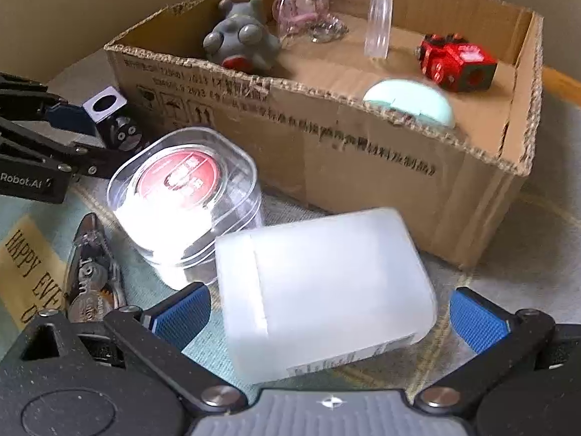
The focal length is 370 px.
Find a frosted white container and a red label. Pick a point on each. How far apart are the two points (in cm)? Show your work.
Frosted white container: pixel (334, 291), depth ~ 14.1 cm
Red label: pixel (181, 180), depth ~ 17.7 cm
Gap in the image plane ~ 8.9 cm
Depth gap = 17.7 - 14.1 = 3.6 cm
Distance = sqrt(gap in the image plane**2 + depth gap**2) = sqrt(8.9**2 + 3.6**2) = 9.6 cm
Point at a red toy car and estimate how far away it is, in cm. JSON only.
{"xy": [454, 62], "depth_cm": 26.0}
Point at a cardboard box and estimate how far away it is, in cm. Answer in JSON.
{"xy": [337, 153], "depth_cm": 17.0}
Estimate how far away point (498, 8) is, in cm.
29.0
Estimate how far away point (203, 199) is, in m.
0.170
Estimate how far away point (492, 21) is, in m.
0.300
